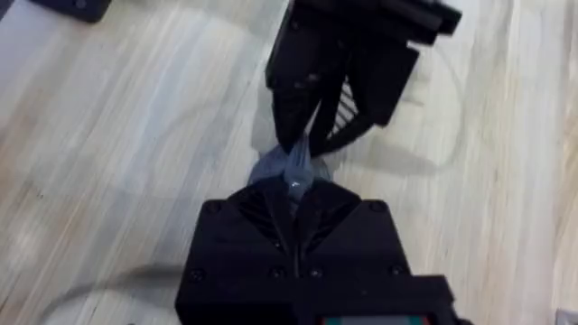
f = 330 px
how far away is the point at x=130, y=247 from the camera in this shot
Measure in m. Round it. Seen from the camera, the point at x=130, y=247 lies at a depth of 0.27 metres.
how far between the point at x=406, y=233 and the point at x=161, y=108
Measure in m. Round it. The distance separating the point at x=406, y=233 and the point at x=161, y=108 is roughly 0.26 metres.
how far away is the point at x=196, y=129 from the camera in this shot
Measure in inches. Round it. The point at x=196, y=129 has a depth from the camera of 12 inches.
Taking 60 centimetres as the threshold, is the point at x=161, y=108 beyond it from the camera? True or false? false
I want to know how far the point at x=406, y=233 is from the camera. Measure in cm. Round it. The range from the camera to the point at x=406, y=233 is 32 centimetres.
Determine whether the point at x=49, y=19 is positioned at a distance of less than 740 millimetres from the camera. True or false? true
